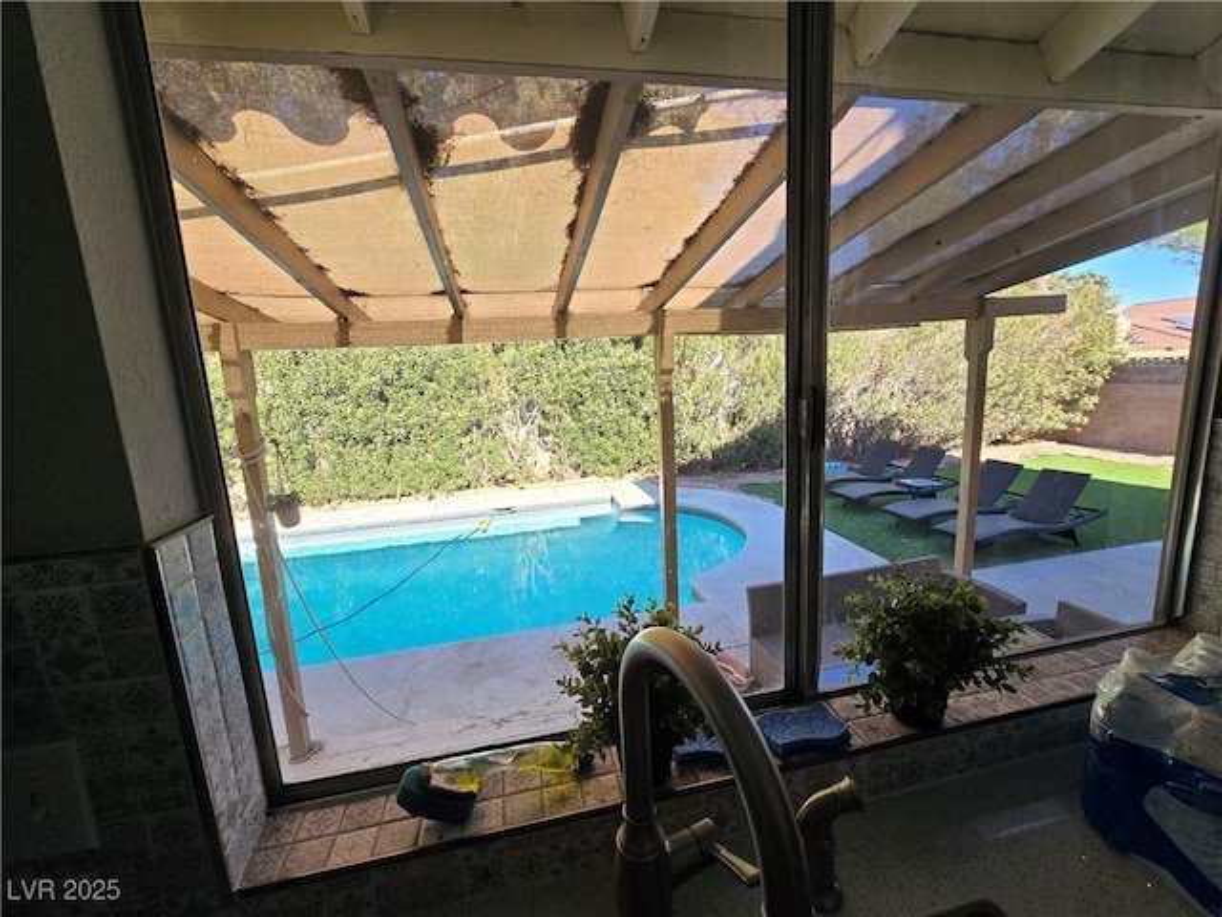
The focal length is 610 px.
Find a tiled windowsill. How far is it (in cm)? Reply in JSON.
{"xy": [598, 789], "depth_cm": 83.2}
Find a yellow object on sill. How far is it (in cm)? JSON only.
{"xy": [501, 761], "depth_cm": 87.9}
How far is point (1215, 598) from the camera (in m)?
1.063
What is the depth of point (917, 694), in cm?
87.4
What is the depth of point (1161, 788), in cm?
78.8
